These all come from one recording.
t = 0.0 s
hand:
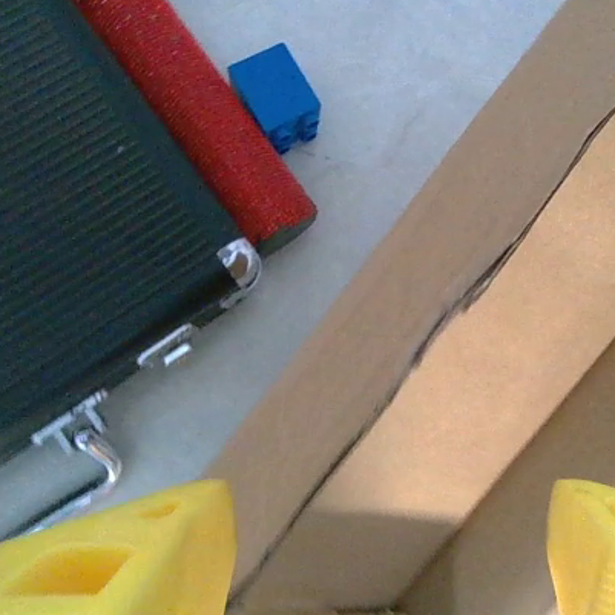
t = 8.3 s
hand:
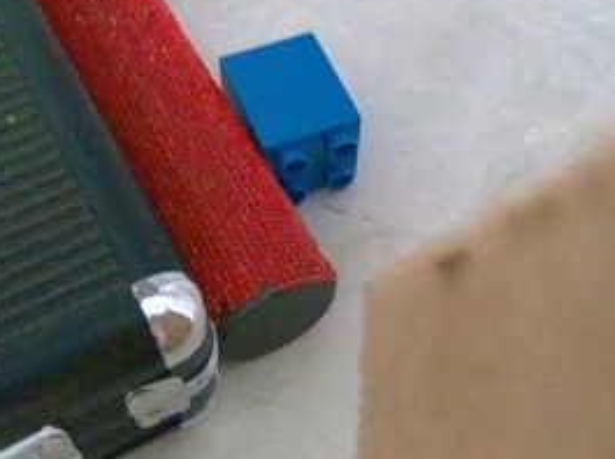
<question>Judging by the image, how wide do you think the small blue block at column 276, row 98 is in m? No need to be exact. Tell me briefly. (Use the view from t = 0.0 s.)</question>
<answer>Around 0.03 m across.</answer>
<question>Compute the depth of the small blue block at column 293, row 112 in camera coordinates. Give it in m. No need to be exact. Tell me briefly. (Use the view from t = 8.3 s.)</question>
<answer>Roughly 0.27 m.</answer>
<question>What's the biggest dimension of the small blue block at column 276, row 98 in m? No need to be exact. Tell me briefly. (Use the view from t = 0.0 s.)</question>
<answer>around 0.05 m</answer>
